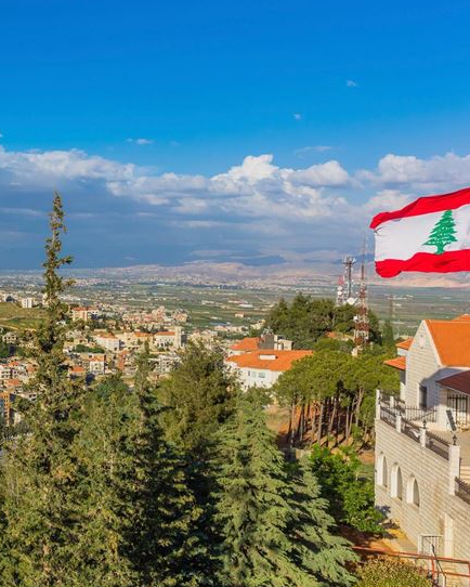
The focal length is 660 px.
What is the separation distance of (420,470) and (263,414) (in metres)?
5.85

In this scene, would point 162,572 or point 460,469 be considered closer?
point 162,572

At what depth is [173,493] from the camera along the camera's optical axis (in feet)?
39.5

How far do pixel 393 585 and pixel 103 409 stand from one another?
8.56 m

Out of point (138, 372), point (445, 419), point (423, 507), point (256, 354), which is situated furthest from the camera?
point (256, 354)

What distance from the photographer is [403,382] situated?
78.0ft

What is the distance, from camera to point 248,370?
72.4m

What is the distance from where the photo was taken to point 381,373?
95.1ft

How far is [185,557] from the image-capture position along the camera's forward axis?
11.2m

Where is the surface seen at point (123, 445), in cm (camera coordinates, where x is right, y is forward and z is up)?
(-185, 1107, -254)

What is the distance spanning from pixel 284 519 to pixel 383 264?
491 cm

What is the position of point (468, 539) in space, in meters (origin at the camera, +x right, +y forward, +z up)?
(4.66, 13.12, -4.92)

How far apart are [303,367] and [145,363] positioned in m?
18.9

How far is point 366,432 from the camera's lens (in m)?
30.5

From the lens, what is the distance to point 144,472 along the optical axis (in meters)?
10.6

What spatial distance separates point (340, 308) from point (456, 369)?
169 feet

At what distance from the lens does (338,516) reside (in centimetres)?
1677

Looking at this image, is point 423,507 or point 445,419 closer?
point 423,507

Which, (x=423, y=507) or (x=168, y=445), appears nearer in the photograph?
(x=168, y=445)

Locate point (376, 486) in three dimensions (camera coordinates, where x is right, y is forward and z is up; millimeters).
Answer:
(4415, 20600, -6044)

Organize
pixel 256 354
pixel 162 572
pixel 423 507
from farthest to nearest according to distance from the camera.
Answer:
pixel 256 354
pixel 423 507
pixel 162 572

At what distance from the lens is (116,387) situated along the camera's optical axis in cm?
1937

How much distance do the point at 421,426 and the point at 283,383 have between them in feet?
45.2
